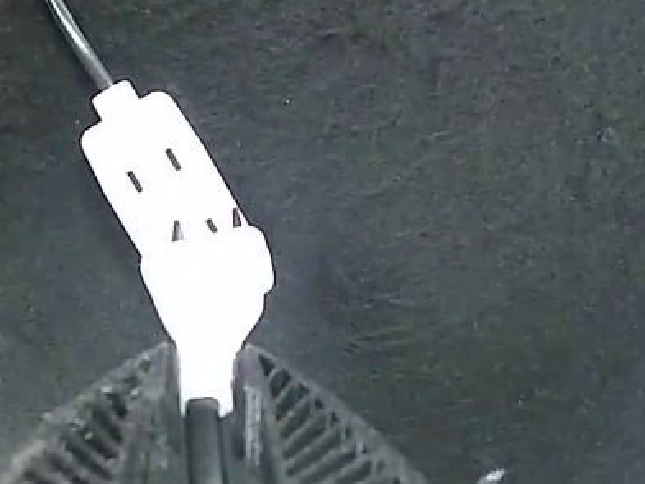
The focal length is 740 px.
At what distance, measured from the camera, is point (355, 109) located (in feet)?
0.749

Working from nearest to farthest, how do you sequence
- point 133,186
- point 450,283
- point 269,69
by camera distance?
point 133,186 → point 269,69 → point 450,283

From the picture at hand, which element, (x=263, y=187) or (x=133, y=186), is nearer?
(x=133, y=186)

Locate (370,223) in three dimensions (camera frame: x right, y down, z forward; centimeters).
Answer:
(1.5, -0.6, 23.5)

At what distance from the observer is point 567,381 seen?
26.1 centimetres

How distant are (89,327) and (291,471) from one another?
13.5 centimetres

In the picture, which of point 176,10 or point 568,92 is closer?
point 176,10

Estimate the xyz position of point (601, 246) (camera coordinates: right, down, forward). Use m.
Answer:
(0.091, 0.002, 0.257)

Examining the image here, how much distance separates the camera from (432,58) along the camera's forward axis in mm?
232

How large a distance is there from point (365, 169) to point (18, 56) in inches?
4.15

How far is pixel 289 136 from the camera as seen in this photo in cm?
22.4

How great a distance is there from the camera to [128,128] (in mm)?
200

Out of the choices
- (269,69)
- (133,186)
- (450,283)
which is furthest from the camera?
(450,283)

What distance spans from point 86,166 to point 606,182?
165 mm

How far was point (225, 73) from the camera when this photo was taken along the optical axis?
21.7 cm

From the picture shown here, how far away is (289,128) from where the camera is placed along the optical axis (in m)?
0.224

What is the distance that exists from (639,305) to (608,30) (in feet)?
0.298

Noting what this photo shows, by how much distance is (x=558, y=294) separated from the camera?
255 mm

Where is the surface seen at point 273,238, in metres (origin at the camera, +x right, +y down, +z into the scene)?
(-0.015, -0.001, 0.227)

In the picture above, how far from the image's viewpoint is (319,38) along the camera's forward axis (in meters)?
0.222

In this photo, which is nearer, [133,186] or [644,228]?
[133,186]

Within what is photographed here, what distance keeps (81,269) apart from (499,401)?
0.144 metres

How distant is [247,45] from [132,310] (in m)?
0.085
